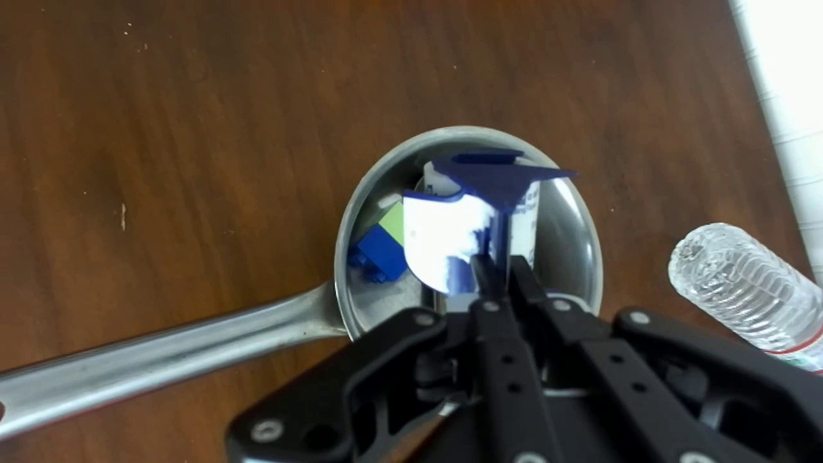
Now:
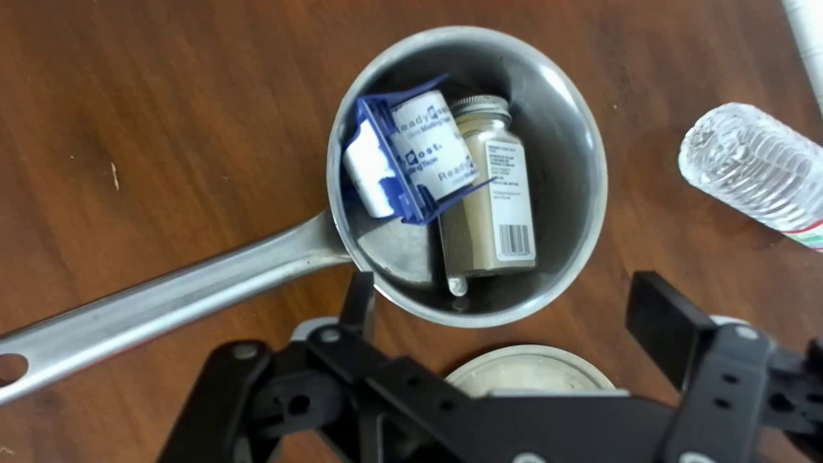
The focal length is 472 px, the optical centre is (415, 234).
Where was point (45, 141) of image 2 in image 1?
[62, 175]
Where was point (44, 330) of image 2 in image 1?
[29, 376]
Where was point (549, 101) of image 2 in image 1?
[553, 202]
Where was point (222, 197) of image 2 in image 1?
[224, 250]
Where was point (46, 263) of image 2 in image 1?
[36, 295]
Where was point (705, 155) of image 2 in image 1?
[693, 269]
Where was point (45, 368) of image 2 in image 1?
[21, 417]
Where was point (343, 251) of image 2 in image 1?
[340, 324]
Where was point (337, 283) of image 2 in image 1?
[324, 351]
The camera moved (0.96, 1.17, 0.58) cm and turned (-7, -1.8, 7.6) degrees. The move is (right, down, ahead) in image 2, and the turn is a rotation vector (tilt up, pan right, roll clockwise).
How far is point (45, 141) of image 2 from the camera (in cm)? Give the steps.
In image 1: (62, 175)
Lens distortion: small
With the camera's turn undone = (62, 175) rotated by (7, 1.8, -7.6) degrees = (71, 164)
Parallax in x = 71 − 45 = 26 px
Pixels from centre = 71 − 415 = -344 px
Depth = (focal length × move right − pixels from centre × move ahead) ÷ parallax = (472 × 0.96 − (-344) × 0.58) ÷ 26 = (453.12 − (-199.52)) ÷ 26 = 652.64 ÷ 26 = 25.1 cm
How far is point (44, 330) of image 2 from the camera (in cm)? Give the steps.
In image 1: (29, 376)
Lens distortion: small
With the camera's turn undone = (29, 376) rotated by (7, 1.8, -7.6) degrees = (83, 358)
Parallax in x = 83 − 44 = 39 px
Pixels from centre = 83 − 415 = -332 px
Depth = (focal length × move right − pixels from centre × move ahead) ÷ parallax = (472 × 0.96 − (-332) × 0.58) ÷ 39 = (453.12 − (-192.56)) ÷ 39 = 645.68 ÷ 39 = 16.6 cm
